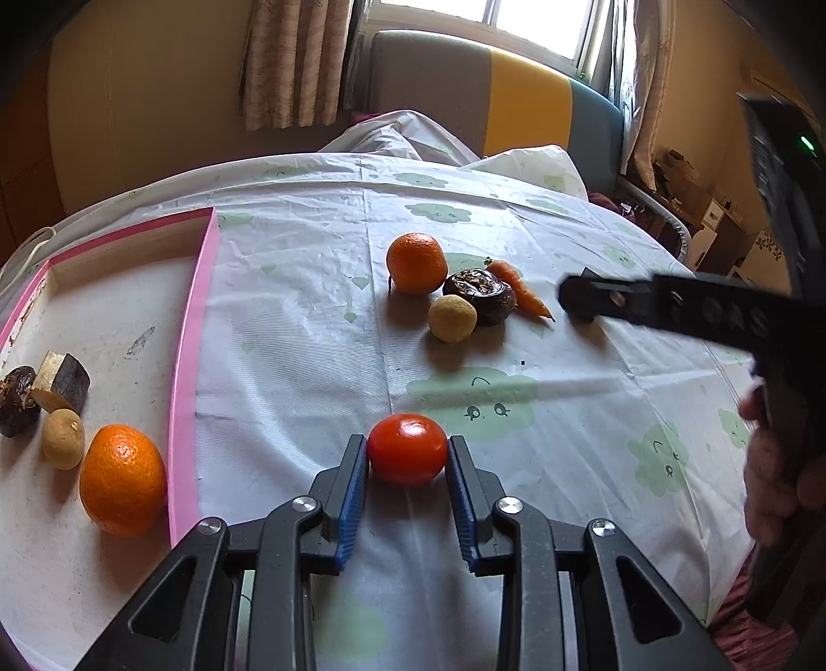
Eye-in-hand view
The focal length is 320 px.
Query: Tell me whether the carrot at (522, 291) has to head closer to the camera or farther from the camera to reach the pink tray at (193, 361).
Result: Closer.
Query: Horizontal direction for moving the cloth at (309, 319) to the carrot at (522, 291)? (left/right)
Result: Right.
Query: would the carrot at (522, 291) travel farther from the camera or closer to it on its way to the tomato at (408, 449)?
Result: Closer.
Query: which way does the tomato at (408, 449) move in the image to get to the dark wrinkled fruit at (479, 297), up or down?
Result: Up.
